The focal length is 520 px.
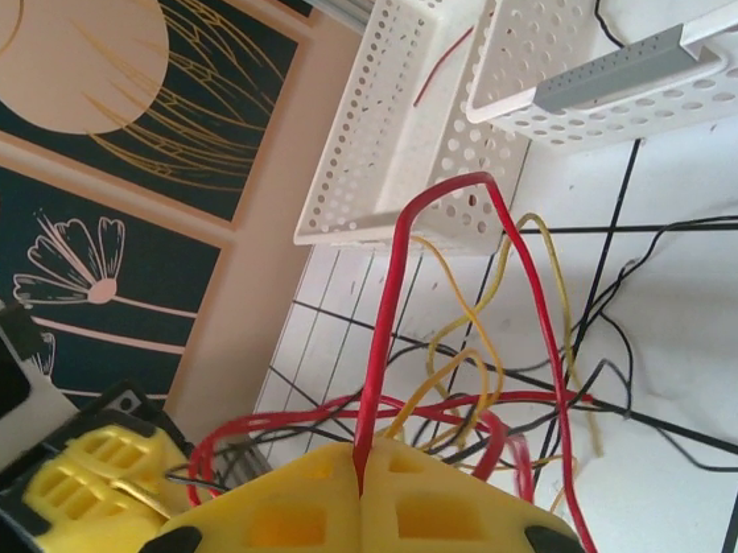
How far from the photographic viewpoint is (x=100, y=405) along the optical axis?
0.751 feet

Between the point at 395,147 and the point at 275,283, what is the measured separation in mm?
315

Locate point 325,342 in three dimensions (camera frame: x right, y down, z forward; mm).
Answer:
(-52, 77, 611)

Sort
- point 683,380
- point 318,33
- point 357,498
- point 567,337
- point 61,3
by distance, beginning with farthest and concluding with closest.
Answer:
point 318,33 > point 61,3 > point 567,337 > point 683,380 > point 357,498

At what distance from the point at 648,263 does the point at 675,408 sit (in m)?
0.079

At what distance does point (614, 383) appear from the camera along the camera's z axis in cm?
27.7

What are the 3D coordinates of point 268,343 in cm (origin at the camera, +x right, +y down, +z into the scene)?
(-15.9, 10.6, 81.7)

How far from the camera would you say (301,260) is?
0.816 meters

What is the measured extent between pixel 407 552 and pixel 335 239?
1.378 ft

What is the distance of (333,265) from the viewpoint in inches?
26.39

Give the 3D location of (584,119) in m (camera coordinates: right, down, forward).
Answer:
(0.124, -0.091, 0.305)

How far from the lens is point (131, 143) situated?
72.4 cm

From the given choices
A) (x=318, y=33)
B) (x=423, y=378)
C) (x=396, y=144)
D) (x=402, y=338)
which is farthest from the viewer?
(x=318, y=33)

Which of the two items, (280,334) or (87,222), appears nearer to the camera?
(87,222)

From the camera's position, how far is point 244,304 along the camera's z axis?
80.1cm

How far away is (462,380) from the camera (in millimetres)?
381

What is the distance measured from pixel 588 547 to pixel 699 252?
0.507 ft

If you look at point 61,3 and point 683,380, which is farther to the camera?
point 61,3

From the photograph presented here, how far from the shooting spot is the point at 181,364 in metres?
0.765

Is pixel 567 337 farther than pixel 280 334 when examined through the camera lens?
No

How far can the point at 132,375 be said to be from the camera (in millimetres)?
737

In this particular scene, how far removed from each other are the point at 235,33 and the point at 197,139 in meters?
0.174

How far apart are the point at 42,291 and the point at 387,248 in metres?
0.495
